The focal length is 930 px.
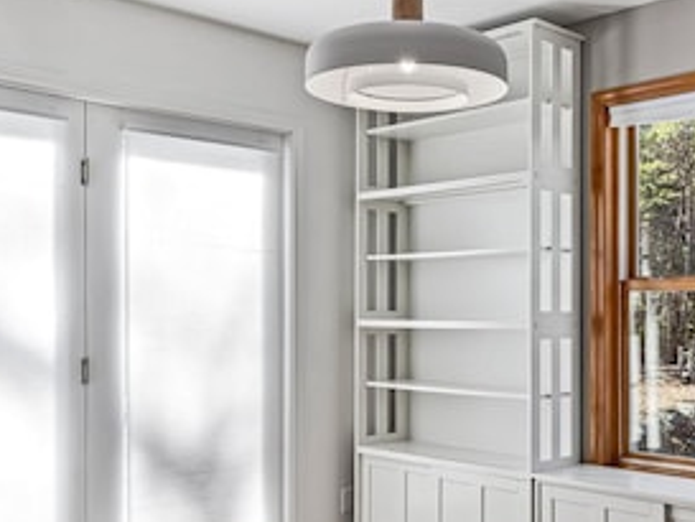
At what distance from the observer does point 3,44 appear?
3761 millimetres

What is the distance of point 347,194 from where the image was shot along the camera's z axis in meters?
4.80

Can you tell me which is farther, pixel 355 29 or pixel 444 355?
pixel 444 355

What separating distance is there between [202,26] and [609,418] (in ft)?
8.22

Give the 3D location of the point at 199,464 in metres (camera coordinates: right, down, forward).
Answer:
(-0.64, 0.92, 4.26)

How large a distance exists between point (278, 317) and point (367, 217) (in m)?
0.71

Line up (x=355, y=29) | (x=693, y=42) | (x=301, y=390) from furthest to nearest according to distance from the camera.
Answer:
1. (x=301, y=390)
2. (x=693, y=42)
3. (x=355, y=29)

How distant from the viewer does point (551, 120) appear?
4031 millimetres

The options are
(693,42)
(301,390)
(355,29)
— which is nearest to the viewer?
(355,29)

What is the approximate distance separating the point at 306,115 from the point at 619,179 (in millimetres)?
1549

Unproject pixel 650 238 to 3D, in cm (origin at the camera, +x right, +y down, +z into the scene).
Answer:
(132, -10, 394)

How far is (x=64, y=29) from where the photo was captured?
3.92 meters

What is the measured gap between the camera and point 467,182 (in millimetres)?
4103

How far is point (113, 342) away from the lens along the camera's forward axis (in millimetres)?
4016

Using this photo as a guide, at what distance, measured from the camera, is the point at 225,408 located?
4334 millimetres

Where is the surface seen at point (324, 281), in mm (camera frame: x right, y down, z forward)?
(-98, 106, 4678)

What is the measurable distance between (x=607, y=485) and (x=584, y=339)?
2.52ft

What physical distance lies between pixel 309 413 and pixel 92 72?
1812 mm

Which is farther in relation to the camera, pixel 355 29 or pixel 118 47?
pixel 118 47

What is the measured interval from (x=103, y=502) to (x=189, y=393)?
578 millimetres

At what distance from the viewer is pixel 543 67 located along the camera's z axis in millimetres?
4017

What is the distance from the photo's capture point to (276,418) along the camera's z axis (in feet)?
14.8
